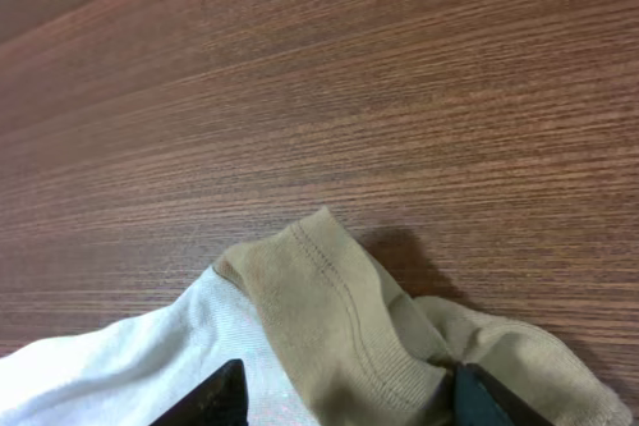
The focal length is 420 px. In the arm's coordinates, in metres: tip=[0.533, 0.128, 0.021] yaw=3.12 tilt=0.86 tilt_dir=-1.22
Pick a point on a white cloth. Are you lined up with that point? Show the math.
White cloth: at (61, 401)
Going straight down, the gripper lands at: (369, 381)
Gap right in the picture: about -0.149 m
Gap up in the picture: about -0.008 m
Picture right, in the arm's axes = (cos(yaw), sin(yaw)) = (cos(3.12), sin(3.12)) = (-1.000, 0.022)
Picture up, in the arm's axes = (-sin(yaw), cos(yaw)) = (-0.022, -1.000)
Move = gap right * picture right + gap up * picture up = -0.149 * (-1.000, 0.022) + (-0.008) * (-0.022, -1.000) = (0.149, 0.005) m
New position = tip + move = (0.533, 0.128) + (0.149, 0.005) = (0.682, 0.133) m
Distance to move = sqrt(0.149^2 + 0.005^2) = 0.149 m
Lined up (within 0.02 m)? 0.149 >= 0.02, so no
